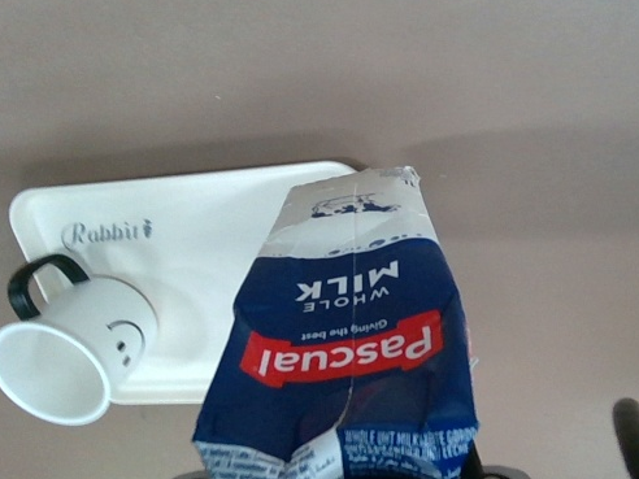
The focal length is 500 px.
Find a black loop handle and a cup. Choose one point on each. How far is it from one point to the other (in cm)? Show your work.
Black loop handle: pixel (24, 305), depth ≈ 36.4 cm
Cup: pixel (57, 362), depth ≈ 41.4 cm
Offset in the image plane ≈ 5.3 cm
Depth offset = 41.4 - 36.4 = 5.0 cm
Distance = √(offset in the image plane² + depth offset²) = √(5.3² + 5.0²) = 7.3 cm
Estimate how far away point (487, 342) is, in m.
0.435
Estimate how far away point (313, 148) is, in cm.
37.5
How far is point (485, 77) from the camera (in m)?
0.342
